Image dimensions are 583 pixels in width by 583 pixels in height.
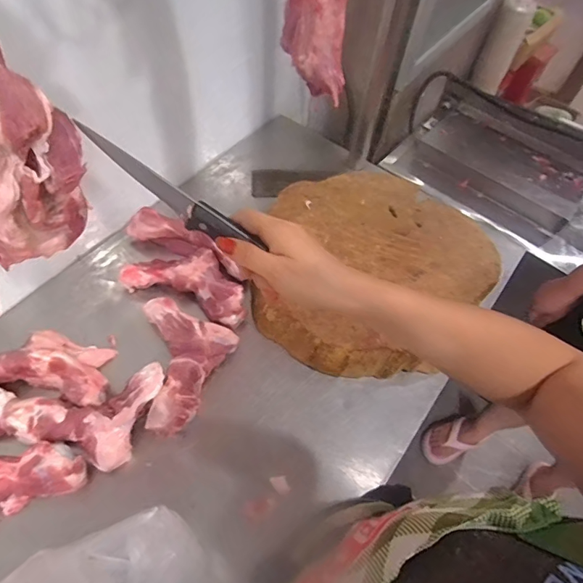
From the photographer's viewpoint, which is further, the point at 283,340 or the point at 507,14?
the point at 507,14

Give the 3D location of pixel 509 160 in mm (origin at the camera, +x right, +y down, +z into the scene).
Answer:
(623, -374, 1249)

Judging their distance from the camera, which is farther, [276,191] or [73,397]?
[276,191]

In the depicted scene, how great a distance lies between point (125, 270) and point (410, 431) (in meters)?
0.669

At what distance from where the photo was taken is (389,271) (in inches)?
36.84

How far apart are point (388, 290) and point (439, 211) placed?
71.6 cm

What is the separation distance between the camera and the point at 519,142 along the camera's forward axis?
4.071ft

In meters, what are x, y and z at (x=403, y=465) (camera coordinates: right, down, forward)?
(0.371, 0.577, 1.444)

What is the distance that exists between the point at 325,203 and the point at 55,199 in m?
0.645

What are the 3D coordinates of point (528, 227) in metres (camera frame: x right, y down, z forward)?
(0.643, -0.174, 1.182)

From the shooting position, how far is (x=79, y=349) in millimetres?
862

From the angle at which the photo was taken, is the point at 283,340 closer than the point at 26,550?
No

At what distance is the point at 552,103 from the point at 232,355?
2.131 m

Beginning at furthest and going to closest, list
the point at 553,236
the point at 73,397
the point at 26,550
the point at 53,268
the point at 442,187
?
the point at 442,187
the point at 553,236
the point at 53,268
the point at 73,397
the point at 26,550

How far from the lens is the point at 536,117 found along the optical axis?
1.183 m

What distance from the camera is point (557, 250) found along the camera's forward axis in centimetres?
117.8

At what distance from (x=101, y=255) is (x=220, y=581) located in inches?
28.59

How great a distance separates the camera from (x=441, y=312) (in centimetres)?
40.1

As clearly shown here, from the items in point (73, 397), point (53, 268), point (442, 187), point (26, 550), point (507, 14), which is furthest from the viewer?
point (507, 14)

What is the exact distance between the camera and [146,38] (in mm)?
833

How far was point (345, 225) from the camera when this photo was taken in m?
1.004

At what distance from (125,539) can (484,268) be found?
0.826 meters

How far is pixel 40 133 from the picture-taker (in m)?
0.394
